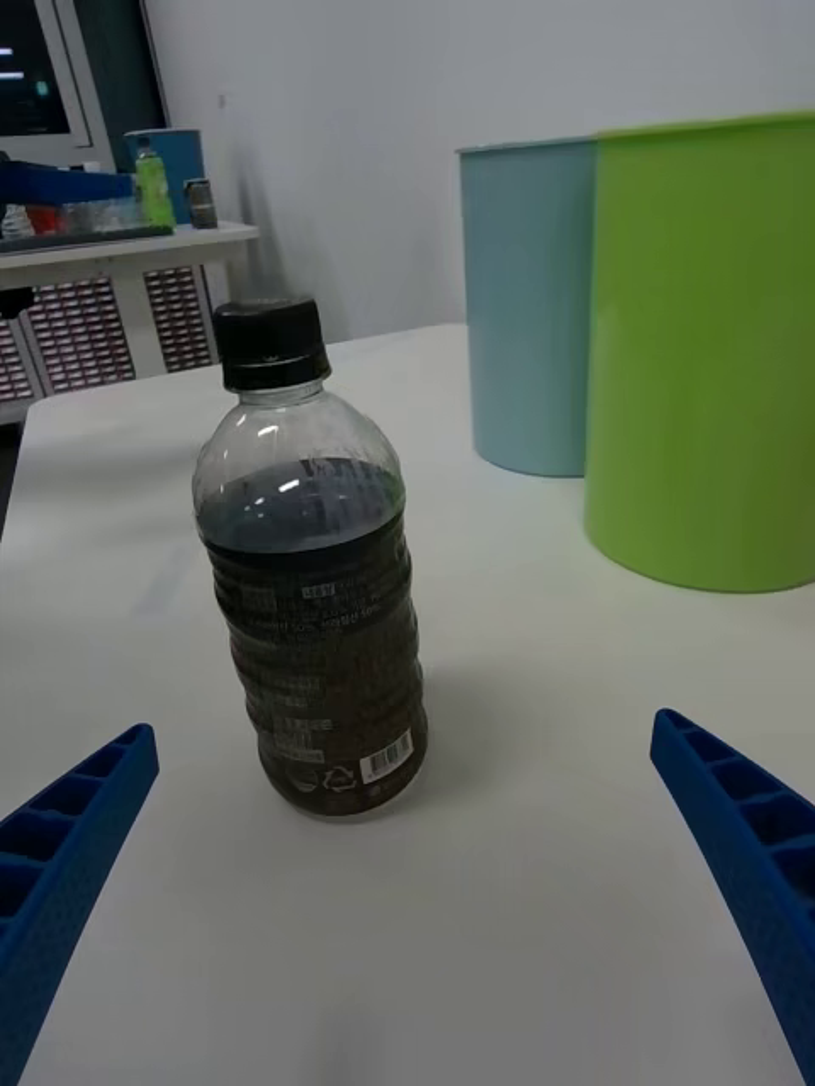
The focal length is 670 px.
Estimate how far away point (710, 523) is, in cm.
34.6
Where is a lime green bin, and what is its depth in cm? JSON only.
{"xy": [700, 350], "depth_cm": 30.9}
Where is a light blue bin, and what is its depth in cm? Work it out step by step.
Position in the image: (527, 301)
Edges: (527, 145), (527, 474)
Apparent size = 474 - 145 = 329 px
Real size ≈ 21.9 cm
Depth = focal length · real size / apparent size = 670 · 21.9 / 329 = 44.6 cm
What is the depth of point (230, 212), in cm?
216.2
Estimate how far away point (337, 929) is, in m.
0.217
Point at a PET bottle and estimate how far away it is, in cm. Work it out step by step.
Position in the image: (320, 626)
Edges: (211, 568), (408, 549)
Apparent size = √((408 - 211)² + (568 - 549)²) = 198 px
Real size ≈ 6.4 cm
Depth = focal length · real size / apparent size = 670 · 6.4 / 198 = 21.7 cm
